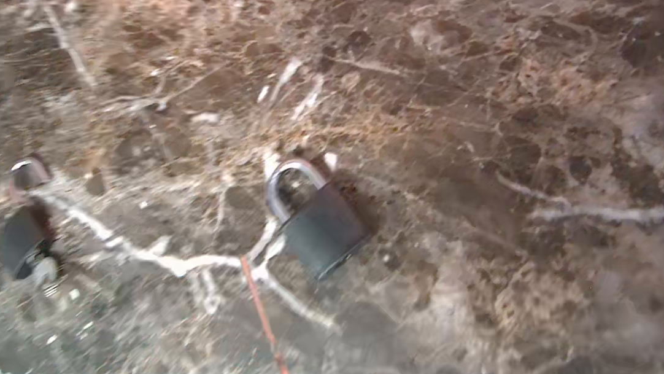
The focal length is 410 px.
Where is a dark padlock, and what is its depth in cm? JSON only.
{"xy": [325, 231], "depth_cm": 17.5}
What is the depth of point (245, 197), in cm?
20.6
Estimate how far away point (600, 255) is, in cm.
14.8
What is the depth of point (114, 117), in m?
0.25
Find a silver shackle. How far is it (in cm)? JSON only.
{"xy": [301, 164], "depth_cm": 18.8}
